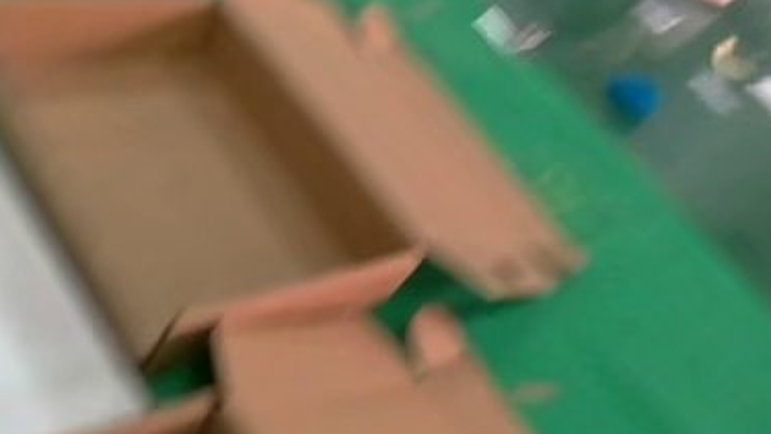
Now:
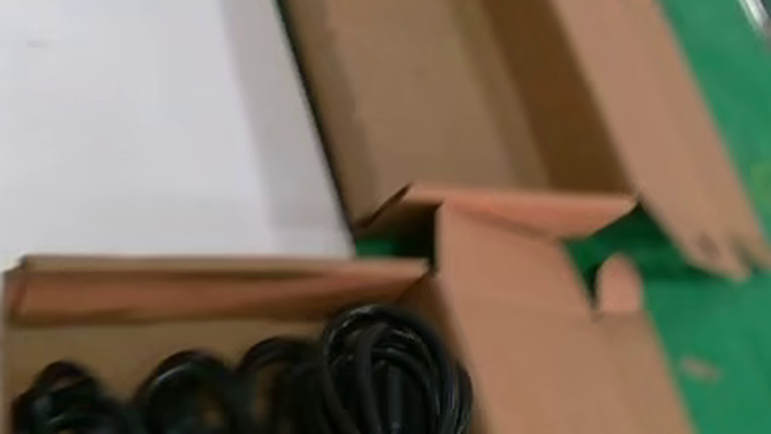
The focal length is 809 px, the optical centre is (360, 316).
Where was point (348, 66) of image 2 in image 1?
[81, 209]
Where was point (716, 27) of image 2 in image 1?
[464, 54]
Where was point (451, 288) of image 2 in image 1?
[248, 410]
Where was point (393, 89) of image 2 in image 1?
[150, 209]
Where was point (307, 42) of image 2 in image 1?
[38, 191]
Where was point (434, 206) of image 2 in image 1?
[208, 331]
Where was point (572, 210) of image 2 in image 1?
[363, 281]
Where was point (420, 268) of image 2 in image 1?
[204, 406]
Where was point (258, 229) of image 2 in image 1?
[25, 410]
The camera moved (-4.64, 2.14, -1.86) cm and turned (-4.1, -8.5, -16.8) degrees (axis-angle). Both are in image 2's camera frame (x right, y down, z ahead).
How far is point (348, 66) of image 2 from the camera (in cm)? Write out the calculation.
Same point in image 1: (81, 209)
Lens distortion: small
With the camera's turn undone = (81, 209) rotated by (4.1, 8.5, 16.8) degrees = (255, 97)
Disparity in x = 255 - 348 = -93 px
Pixels from centre = 255 - 360 = -105 px
Depth = (focal length * move right - pixels from centre * move ahead) / disparity = (809 * (-4.64) - (-105) * (-1.86)) / (-93) = (-3753.76 - 195.3) / (-93) = -3949.06 / (-93) = 42.5 cm
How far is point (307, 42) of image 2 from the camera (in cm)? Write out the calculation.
Same point in image 1: (38, 191)
Lens distortion: small
With the camera's turn undone = (38, 191) rotated by (4.1, 8.5, 16.8) degrees = (220, 69)
Disparity in x = 220 - 307 = -87 px
Pixels from centre = 220 - 360 = -140 px
Depth = (focal length * move right - pixels from centre * move ahead) / disparity = (809 * (-4.64) - (-140) * (-1.86)) / (-87) = (-3753.76 - 260.4) / (-87) = -4014.16 / (-87) = 46.1 cm
